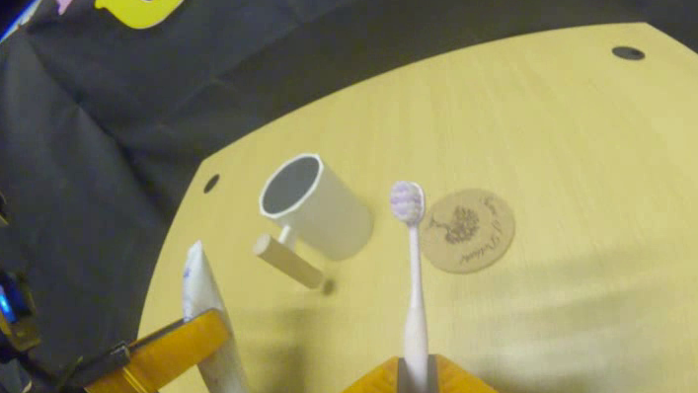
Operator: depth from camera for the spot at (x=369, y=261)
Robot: 13.2 inches
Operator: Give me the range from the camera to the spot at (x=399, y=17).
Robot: 20.9 inches
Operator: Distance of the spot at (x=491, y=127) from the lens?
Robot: 14.9 inches
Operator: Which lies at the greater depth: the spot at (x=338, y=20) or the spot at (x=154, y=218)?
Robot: The spot at (x=154, y=218)
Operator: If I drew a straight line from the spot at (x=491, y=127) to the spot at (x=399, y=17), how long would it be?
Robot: 13.8 inches
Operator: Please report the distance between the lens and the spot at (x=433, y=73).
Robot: 21.8 inches
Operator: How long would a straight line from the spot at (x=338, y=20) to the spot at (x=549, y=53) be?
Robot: 16.4 inches
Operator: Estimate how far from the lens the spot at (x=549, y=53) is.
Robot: 17.1 inches
